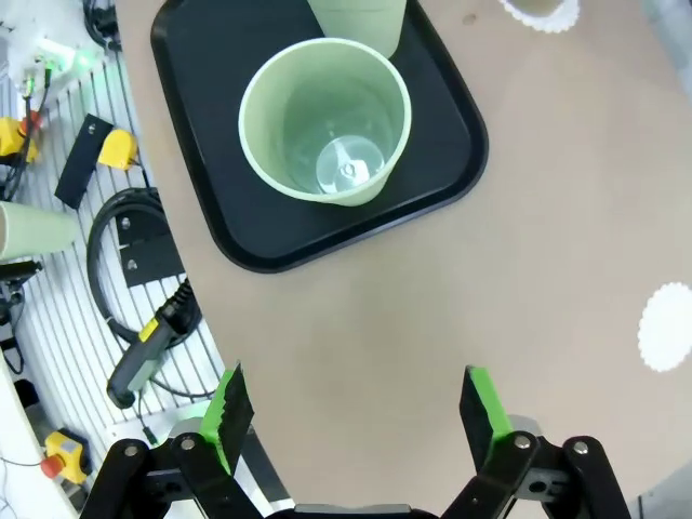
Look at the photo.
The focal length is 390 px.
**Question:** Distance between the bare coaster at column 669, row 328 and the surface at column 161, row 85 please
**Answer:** 23.5 inches.

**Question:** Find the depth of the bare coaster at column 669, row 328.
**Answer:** 12.5 inches.

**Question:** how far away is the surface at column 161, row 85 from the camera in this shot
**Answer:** 13.4 inches.

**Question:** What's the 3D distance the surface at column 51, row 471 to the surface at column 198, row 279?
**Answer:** 21.0 inches.

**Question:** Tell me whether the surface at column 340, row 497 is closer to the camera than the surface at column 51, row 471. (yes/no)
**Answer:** Yes.

